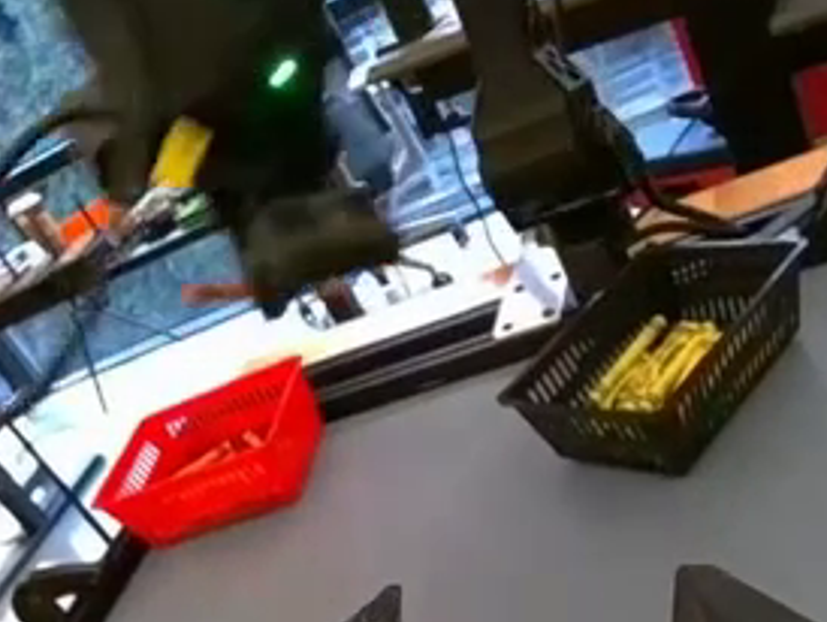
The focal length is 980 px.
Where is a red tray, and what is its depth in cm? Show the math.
Location: (176, 490)
Endpoints: (101, 509), (318, 418)
Size in the image = sqrt((318 - 101)^2 + (509 - 418)^2) = 235 px
True size ≈ 16.6 cm
Depth = focal length * true size / size in the image = 980 * 16.6 / 235 = 69.2 cm
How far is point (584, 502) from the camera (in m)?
0.53
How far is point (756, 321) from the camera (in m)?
0.51
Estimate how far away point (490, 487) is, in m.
0.58
